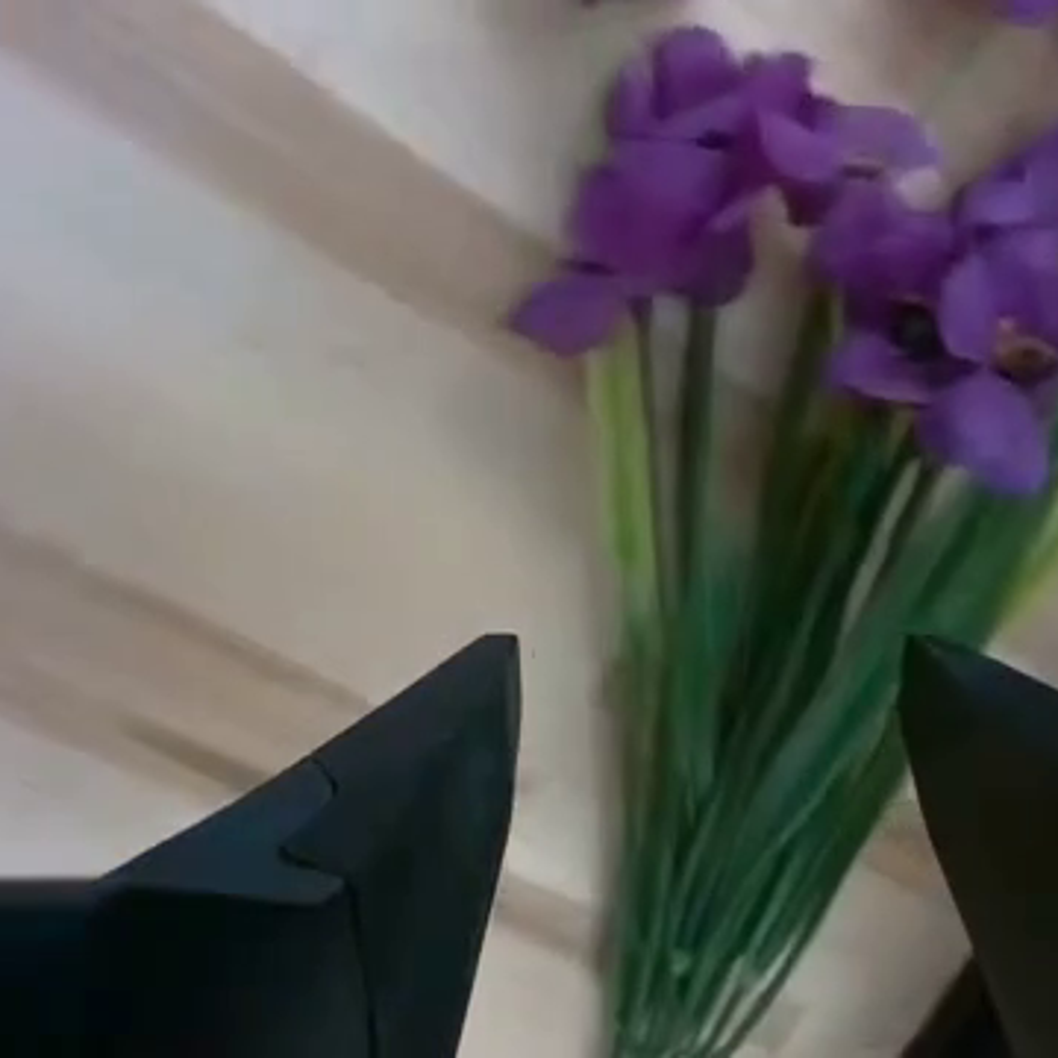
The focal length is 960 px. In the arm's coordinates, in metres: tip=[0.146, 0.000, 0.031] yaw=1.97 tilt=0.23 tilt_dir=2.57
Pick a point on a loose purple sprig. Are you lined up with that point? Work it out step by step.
Loose purple sprig: at (889, 468)
Where the gripper would land: (663, 579)
Error right in the picture: about 0.033 m
Error up in the picture: about 0.017 m
Picture right, in the arm's axes = (cos(yaw), sin(yaw)) = (cos(1.97), sin(1.97)) = (-0.389, 0.921)
Picture up, in the arm's axes = (-sin(yaw), cos(yaw)) = (-0.921, -0.389)
Move = error right * picture right + error up * picture up = 0.033 * (-0.389, 0.921) + 0.017 * (-0.921, -0.389) = (-0.028, 0.024) m
Goal = tip + move = (0.146, 0.000) + (-0.028, 0.024) = (0.118, 0.024) m
Distance to move = sqrt((-0.028)^2 + 0.024^2) = 0.037 m
Lined up (within 0.02 m)? 0.037 >= 0.02, so no
